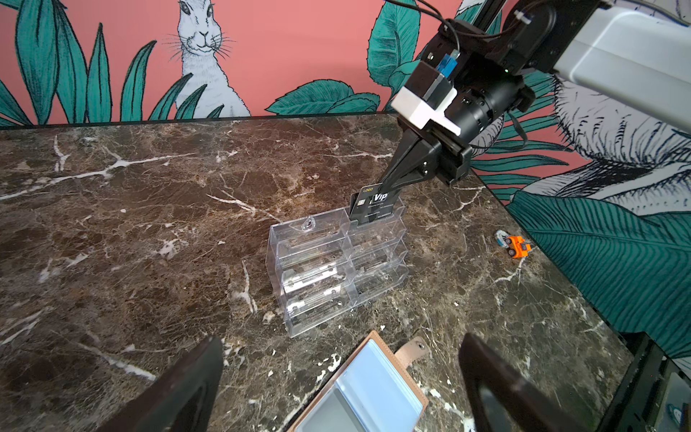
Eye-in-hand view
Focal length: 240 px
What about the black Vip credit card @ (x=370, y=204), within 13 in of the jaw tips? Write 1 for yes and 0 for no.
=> 1
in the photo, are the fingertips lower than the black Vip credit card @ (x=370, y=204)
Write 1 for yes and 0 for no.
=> 1
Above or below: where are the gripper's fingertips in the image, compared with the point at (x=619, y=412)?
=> above
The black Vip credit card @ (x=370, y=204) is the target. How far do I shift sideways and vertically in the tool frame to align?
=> right 1.7 in, down 2.4 in
